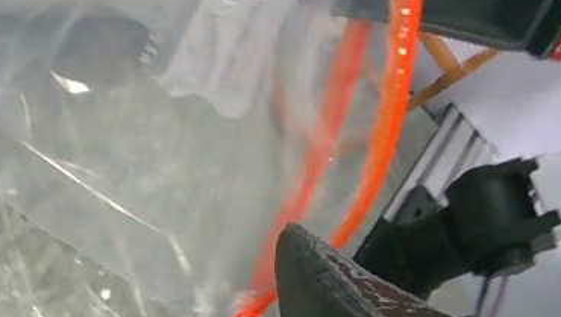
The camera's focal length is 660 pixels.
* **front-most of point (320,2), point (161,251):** point (320,2)
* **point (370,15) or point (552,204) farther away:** point (552,204)
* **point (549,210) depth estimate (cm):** 56
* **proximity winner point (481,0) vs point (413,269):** point (481,0)
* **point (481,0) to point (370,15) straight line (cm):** 5
